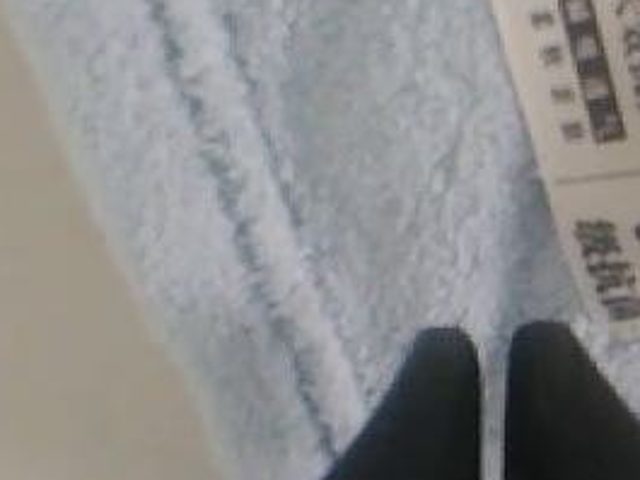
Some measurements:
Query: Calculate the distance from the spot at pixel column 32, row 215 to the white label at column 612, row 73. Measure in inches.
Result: About 2.9 inches.
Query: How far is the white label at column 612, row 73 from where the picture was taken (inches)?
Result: The depth is 4.8 inches.
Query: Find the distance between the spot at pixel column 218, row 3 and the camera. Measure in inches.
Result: About 5.2 inches.
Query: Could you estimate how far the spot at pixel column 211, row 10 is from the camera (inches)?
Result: 5.2 inches from the camera.
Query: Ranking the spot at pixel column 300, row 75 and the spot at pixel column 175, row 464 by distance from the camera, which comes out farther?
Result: The more distant is the spot at pixel column 175, row 464.
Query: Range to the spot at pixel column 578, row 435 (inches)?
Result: Approximately 3.6 inches.
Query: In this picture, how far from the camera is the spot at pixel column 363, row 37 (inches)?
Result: That's 5.0 inches.
